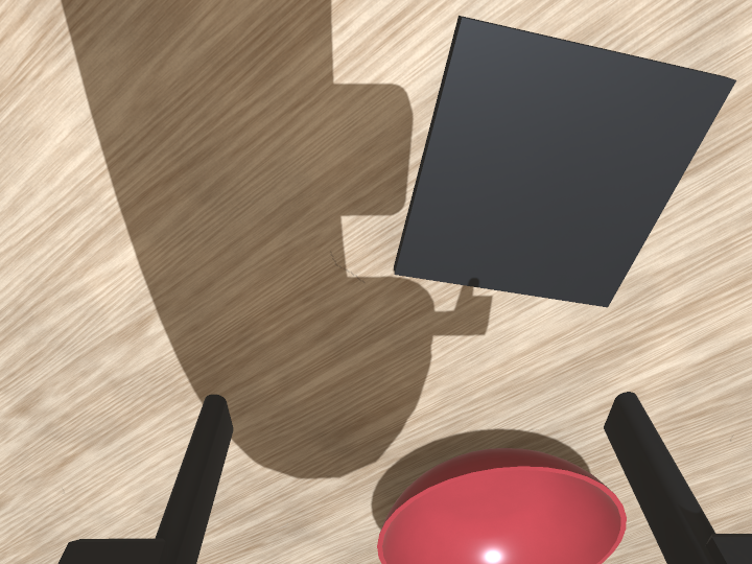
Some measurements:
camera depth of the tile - 18.8 cm
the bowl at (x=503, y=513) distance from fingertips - 25.9 cm
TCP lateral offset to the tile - right by 5.7 cm
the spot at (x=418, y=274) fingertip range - 11.3 cm
